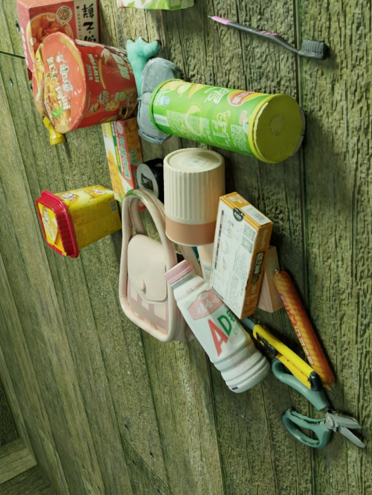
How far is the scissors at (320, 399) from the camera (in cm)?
82.9
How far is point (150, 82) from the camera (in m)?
0.83
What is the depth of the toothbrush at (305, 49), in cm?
66.3
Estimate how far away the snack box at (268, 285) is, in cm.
85.7
